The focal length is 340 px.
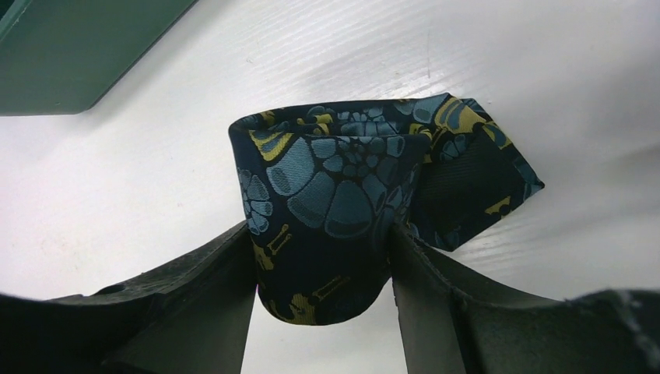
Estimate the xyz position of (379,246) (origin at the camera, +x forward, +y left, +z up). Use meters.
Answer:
(0.122, -0.016, -0.020)

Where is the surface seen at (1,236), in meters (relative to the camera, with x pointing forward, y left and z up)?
(0.306, 0.304, -0.042)

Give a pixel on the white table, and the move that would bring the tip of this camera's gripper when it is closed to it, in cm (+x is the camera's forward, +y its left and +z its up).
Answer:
(140, 194), offset (10.0, 14.0, 1.4)

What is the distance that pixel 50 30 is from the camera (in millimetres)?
164

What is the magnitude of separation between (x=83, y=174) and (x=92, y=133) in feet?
0.116

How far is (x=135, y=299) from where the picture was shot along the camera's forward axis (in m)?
0.063

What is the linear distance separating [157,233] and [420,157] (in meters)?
0.212

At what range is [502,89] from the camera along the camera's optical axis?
0.552 feet

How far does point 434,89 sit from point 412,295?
0.117m

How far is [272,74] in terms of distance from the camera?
7.99 inches

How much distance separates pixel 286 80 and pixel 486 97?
0.112 metres

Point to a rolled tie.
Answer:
[334, 176]

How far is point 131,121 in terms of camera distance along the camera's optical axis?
9.46 inches

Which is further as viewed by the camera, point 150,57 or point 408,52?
point 150,57

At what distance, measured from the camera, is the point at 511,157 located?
0.164 m

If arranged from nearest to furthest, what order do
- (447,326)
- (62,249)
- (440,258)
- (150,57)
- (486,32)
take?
1. (447,326)
2. (440,258)
3. (486,32)
4. (150,57)
5. (62,249)

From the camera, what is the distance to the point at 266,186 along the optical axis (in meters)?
0.108

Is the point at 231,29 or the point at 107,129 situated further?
the point at 107,129

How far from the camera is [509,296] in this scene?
0.225ft
